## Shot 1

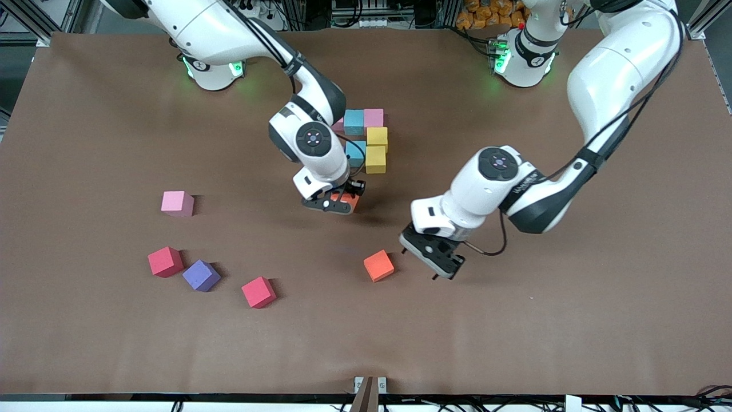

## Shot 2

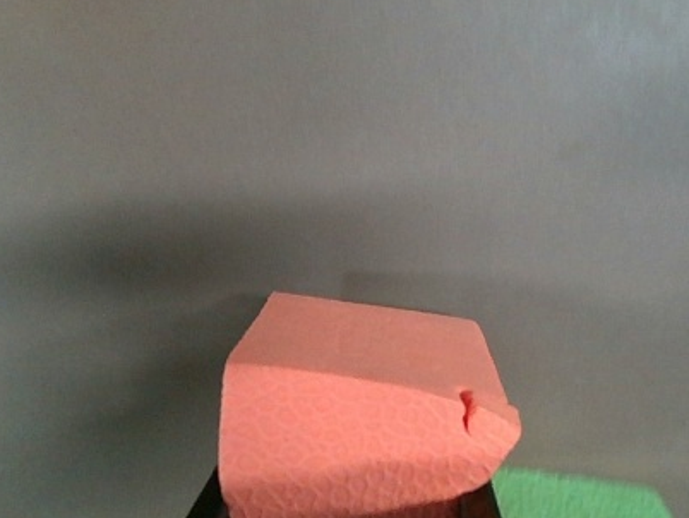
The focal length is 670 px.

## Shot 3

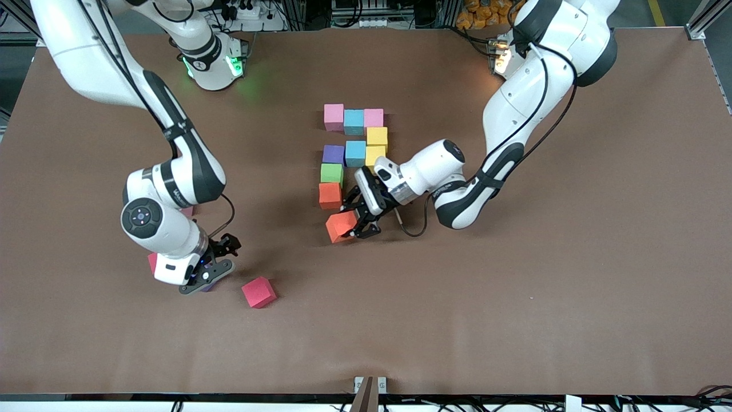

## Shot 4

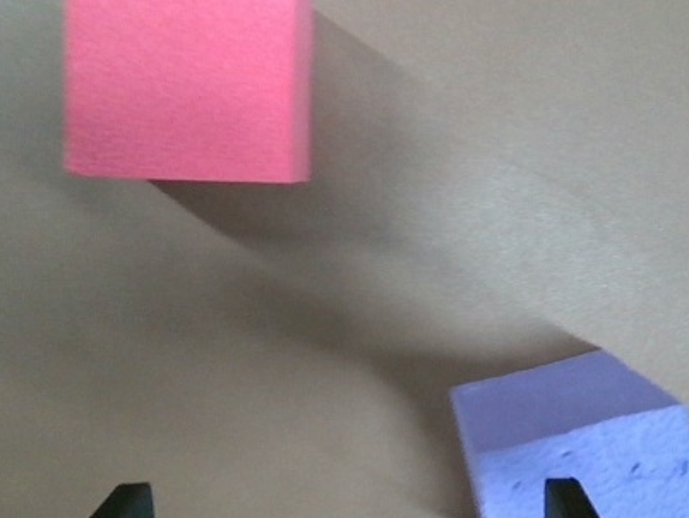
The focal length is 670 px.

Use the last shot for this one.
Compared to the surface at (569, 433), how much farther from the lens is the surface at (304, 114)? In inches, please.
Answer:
1.2 inches
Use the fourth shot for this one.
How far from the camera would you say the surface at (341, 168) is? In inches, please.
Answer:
9.2 inches
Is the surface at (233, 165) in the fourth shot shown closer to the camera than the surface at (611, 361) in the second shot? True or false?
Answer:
True
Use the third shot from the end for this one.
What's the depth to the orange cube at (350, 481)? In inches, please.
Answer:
5.1 inches
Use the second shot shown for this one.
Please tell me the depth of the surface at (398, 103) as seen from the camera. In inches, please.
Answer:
8.2 inches
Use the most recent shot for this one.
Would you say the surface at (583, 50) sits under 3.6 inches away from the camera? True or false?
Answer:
False
